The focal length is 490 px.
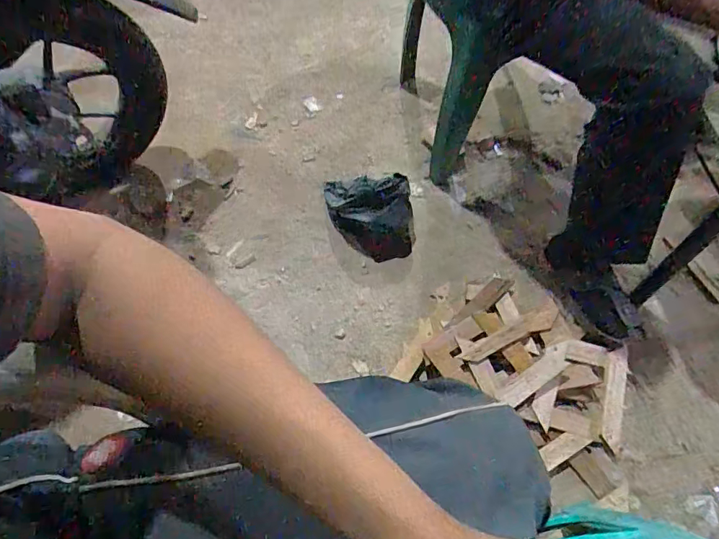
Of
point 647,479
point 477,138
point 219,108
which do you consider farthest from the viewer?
point 219,108

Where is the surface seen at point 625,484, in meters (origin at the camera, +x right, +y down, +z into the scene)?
(0.456, 0.369, 0.842)

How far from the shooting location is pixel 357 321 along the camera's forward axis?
98.9 centimetres

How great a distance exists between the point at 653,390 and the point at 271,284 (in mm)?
755

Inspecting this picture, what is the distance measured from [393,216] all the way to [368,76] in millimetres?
491

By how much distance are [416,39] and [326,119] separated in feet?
0.94

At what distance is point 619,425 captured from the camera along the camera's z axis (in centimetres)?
86.4

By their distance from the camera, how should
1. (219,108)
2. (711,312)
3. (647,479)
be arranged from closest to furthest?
1. (647,479)
2. (711,312)
3. (219,108)

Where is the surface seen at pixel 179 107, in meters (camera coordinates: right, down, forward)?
(-0.494, -0.443, 1.345)

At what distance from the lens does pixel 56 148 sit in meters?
1.04

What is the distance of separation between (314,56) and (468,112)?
55.4cm

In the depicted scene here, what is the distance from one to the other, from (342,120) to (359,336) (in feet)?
1.91

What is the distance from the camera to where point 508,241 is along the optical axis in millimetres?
1046

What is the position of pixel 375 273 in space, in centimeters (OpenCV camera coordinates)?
(3.3, 0.8, 104.0)

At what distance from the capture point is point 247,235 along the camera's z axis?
1.11 m

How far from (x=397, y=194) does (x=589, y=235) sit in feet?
1.28

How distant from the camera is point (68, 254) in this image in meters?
0.27

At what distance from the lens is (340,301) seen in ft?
3.31

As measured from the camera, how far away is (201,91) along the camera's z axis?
128.5 cm

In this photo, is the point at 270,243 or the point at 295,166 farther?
the point at 295,166

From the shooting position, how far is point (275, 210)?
1127 mm

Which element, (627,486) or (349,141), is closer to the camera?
(627,486)

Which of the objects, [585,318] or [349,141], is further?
[349,141]
